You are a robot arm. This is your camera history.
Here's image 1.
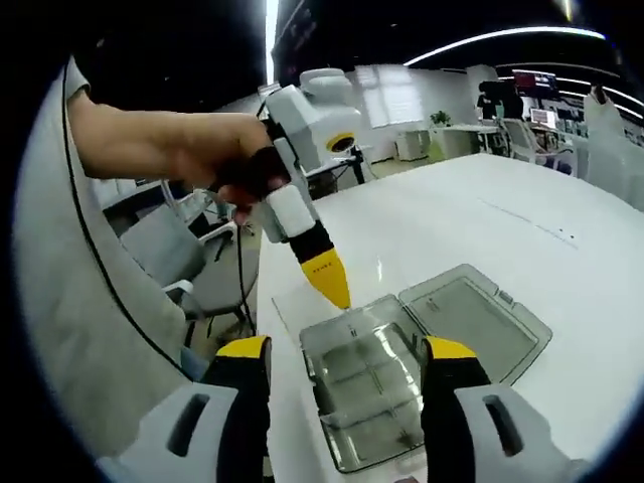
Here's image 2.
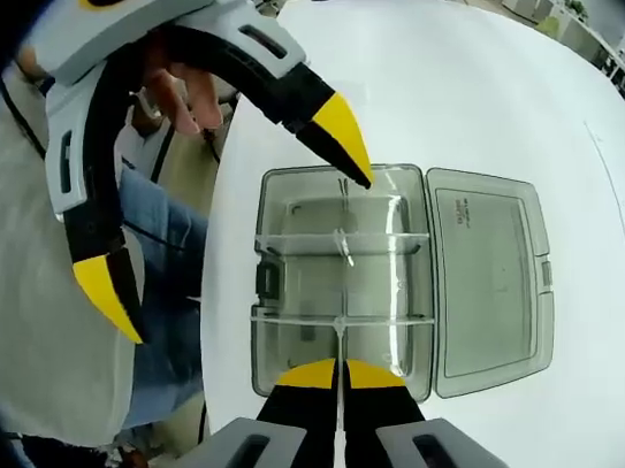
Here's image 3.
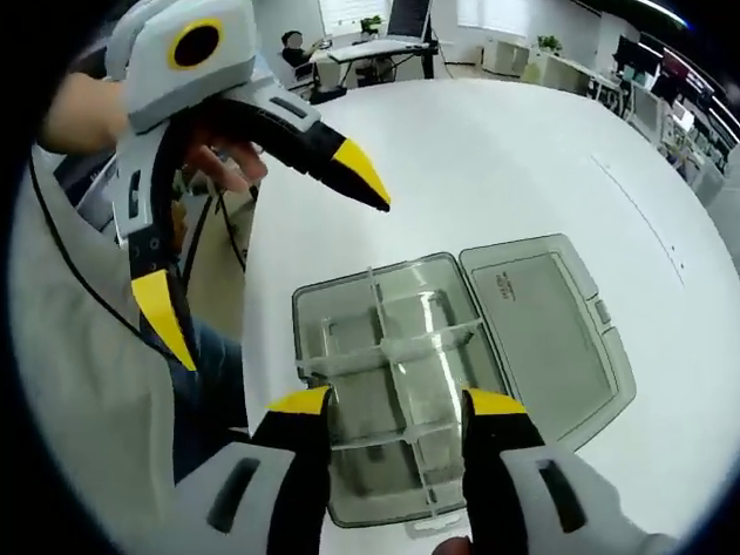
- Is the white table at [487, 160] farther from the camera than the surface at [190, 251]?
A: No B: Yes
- A
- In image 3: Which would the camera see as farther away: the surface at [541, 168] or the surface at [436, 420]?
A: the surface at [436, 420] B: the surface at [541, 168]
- B
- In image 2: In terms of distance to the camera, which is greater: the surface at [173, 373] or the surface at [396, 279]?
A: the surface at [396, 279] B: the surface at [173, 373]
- B
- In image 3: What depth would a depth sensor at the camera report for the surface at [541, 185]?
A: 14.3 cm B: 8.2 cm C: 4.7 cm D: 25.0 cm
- D
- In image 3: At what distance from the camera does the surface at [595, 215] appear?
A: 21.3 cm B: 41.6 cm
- A
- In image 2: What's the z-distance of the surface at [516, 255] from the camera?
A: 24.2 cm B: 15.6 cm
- B
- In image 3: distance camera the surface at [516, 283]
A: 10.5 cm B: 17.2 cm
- B
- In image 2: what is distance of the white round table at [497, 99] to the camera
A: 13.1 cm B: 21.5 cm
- B
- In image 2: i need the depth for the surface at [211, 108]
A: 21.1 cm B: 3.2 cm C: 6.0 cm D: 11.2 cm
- D
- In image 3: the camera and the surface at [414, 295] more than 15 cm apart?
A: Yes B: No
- A
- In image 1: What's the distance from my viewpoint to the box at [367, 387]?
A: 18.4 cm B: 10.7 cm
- A
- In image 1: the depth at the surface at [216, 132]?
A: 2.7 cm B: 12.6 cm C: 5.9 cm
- B
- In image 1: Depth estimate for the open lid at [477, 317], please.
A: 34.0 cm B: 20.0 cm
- B
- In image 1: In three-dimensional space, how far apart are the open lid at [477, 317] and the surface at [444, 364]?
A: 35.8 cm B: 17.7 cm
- B
